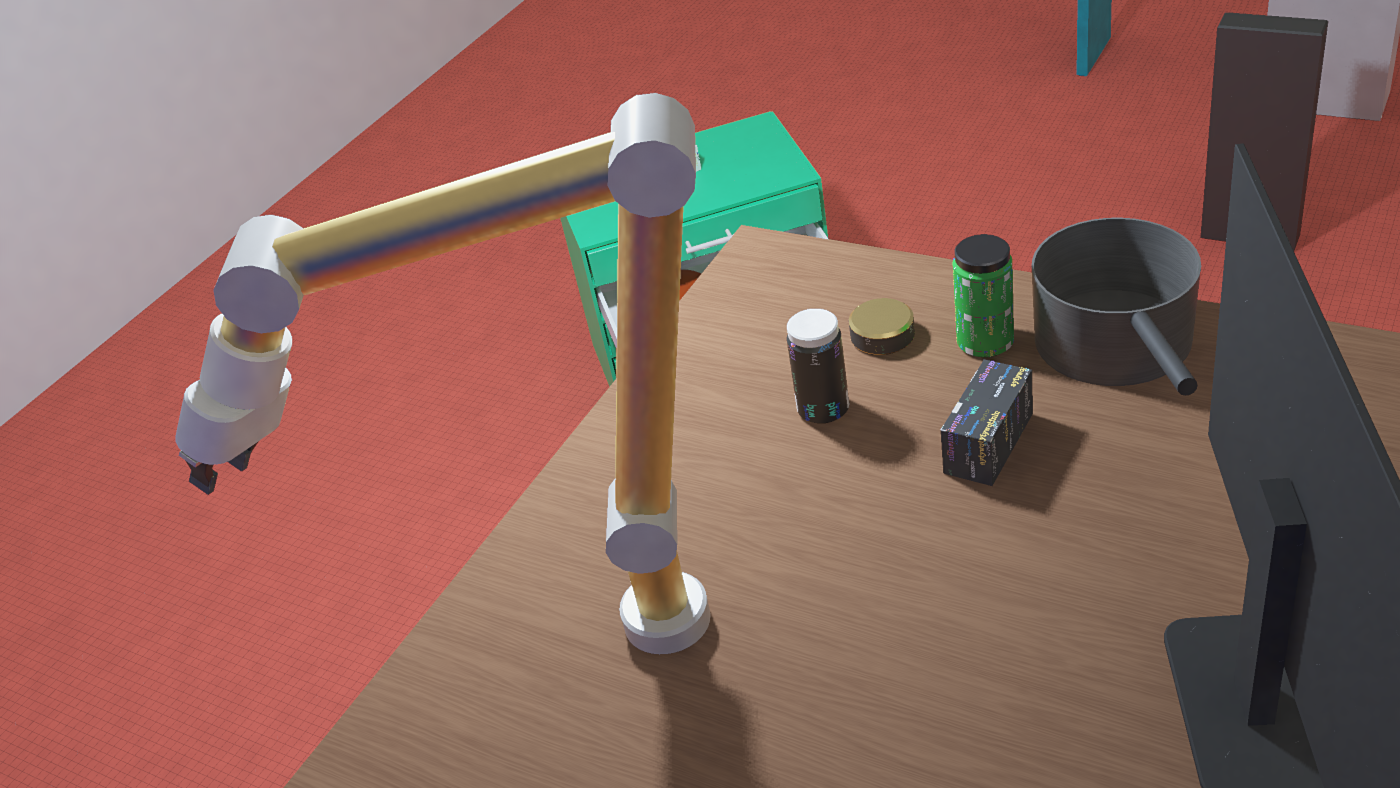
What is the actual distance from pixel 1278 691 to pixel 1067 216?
2.34 meters

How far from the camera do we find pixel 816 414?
1.79 m

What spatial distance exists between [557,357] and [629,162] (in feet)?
7.44

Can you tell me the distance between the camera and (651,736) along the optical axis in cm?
147.7

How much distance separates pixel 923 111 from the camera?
402.6 cm

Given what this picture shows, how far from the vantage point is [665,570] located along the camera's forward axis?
59.28 inches

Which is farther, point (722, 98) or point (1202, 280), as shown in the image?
point (722, 98)

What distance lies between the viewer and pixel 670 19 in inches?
185.94

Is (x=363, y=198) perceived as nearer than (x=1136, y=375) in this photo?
No

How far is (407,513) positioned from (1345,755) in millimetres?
2246

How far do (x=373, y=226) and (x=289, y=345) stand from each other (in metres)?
0.17

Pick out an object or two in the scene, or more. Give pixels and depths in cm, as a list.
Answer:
- jar [817, 366]: 173.6 cm
- box [987, 422]: 165.4 cm

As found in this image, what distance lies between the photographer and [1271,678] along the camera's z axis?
1.32m

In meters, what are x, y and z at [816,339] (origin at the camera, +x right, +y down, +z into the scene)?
(0.138, -0.065, 1.714)

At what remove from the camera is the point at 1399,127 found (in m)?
3.61

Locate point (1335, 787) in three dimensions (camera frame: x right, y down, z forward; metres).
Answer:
(0.520, 0.322, 1.182)

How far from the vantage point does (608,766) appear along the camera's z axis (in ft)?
4.78
